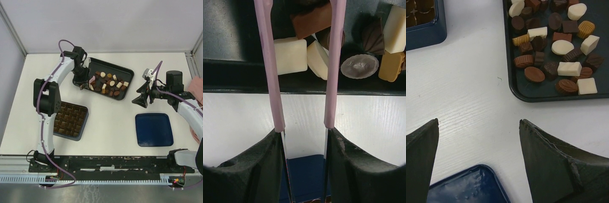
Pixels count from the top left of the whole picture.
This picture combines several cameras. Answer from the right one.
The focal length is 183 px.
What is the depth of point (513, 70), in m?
0.335
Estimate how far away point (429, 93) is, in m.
0.356
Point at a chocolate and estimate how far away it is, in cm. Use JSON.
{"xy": [555, 47], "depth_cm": 33.1}
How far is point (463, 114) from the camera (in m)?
0.334
